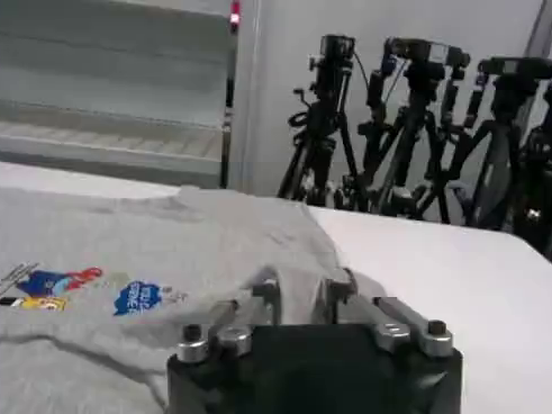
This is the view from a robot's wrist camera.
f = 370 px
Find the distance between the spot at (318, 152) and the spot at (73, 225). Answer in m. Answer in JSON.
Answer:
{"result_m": 0.621}
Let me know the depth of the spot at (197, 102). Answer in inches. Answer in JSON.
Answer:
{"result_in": 48.9}
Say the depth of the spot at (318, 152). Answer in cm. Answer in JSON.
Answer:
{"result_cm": 92.4}
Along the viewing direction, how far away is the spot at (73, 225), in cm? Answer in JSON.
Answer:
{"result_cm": 42.2}
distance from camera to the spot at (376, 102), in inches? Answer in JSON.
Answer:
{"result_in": 39.1}
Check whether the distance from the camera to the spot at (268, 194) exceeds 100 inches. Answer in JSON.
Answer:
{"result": false}
